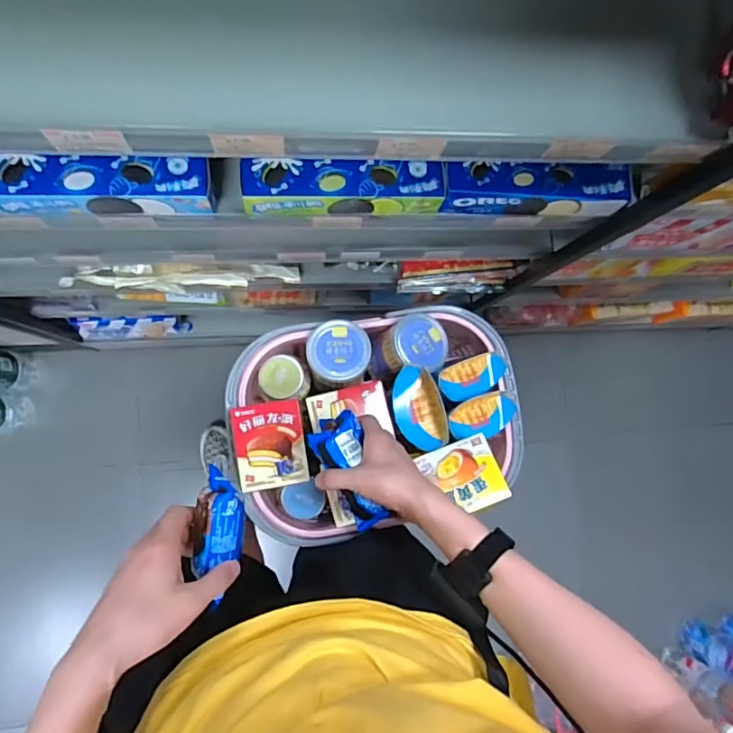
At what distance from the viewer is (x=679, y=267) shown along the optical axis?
0.981 meters

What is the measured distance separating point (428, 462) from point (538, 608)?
0.248 metres

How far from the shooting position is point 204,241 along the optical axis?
27.74 inches

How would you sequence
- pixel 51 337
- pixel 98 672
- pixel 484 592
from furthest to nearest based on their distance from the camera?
pixel 51 337 → pixel 484 592 → pixel 98 672

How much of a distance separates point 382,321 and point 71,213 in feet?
1.374

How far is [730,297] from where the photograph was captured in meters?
1.347

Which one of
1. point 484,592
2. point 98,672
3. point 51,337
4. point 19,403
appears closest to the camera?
point 98,672

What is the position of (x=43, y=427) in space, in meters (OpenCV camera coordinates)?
(-0.879, 0.166, 1.432)

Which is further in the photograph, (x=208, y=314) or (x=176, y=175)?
(x=208, y=314)

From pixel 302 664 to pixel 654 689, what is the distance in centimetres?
26.2

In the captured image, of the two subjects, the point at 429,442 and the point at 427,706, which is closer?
the point at 427,706

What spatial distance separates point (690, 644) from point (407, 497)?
1566 mm

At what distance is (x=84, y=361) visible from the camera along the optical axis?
142.3 centimetres

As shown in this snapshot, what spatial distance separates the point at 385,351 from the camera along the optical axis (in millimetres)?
769

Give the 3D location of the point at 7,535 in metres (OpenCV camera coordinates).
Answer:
(-0.971, 0.458, 1.424)

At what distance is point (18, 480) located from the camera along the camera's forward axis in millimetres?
1431

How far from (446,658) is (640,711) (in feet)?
0.482

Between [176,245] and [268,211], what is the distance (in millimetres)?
211

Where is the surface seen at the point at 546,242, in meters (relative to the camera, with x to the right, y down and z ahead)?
(0.269, -0.185, 0.786)

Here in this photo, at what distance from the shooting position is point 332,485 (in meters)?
0.560

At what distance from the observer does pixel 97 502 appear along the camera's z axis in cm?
154.0

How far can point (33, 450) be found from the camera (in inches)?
56.48

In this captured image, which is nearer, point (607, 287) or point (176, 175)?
point (176, 175)
